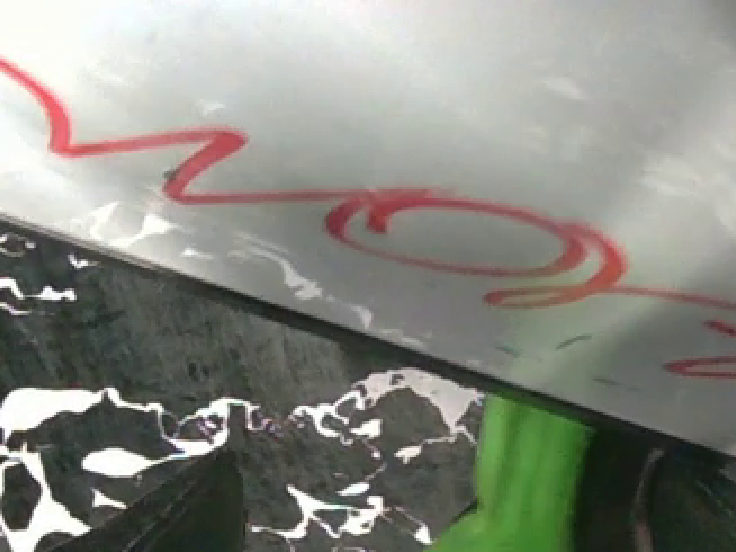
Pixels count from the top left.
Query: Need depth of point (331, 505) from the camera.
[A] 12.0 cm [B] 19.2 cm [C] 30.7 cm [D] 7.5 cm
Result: B
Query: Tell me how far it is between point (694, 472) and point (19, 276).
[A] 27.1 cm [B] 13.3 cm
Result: B
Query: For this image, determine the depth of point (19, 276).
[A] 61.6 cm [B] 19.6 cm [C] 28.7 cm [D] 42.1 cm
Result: B
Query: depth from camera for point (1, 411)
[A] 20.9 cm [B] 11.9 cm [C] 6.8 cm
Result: A
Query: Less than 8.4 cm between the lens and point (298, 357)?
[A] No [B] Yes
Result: A
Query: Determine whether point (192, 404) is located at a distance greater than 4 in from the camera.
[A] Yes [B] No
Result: A
